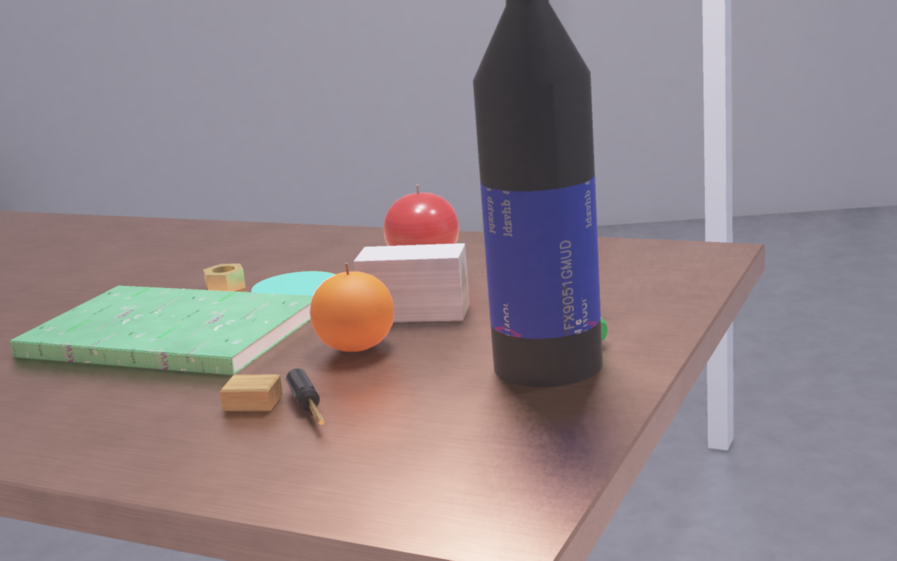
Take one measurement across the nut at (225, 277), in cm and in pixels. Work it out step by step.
True size ≈ 4.0 cm
Edges: (204, 277), (244, 277)
Size in the image = 244 - 204 = 40 px
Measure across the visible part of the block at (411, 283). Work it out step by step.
True size ≈ 7.1 cm
Edges: (410, 245), (413, 321)
Size in the image = sqrt((413 - 410)^2 + (321 - 245)^2) = 76 px
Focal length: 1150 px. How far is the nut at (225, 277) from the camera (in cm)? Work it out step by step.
Depth = focal length * true size / size in the image = 1150 * 4.0 / 40 = 115.0 cm
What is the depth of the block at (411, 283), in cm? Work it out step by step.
Depth = focal length * true size / size in the image = 1150 * 7.1 / 76 = 107.4 cm
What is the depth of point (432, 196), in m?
1.21
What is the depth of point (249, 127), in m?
4.00
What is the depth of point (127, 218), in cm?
154.3
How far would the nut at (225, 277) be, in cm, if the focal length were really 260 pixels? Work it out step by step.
Depth = focal length * true size / size in the image = 260 * 4.0 / 40 = 26.0 cm
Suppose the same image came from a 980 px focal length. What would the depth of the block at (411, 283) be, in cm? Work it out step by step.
Depth = focal length * true size / size in the image = 980 * 7.1 / 76 = 91.6 cm
